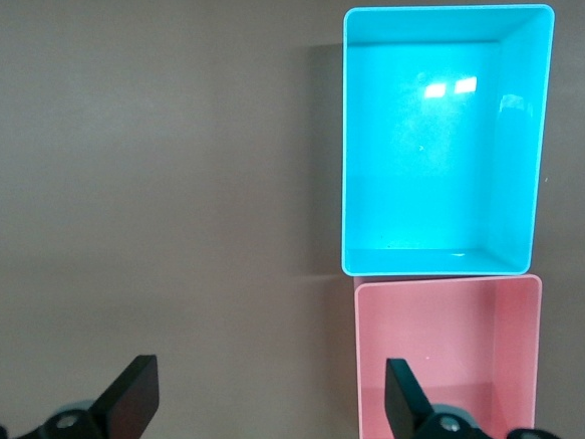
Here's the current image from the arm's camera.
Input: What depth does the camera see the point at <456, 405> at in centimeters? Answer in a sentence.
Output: The range from the camera to the point at <456, 405> is 62.7 cm.
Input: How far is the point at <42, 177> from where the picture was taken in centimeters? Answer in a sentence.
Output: The distance from the camera to the point at <42, 177> comes out to 59.3 cm.
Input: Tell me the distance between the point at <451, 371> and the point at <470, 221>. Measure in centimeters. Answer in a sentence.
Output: From the point at <451, 371> to the point at <470, 221> it is 24.6 cm.
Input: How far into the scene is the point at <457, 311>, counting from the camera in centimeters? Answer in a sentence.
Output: The camera is separated from the point at <457, 311> by 59.9 cm.
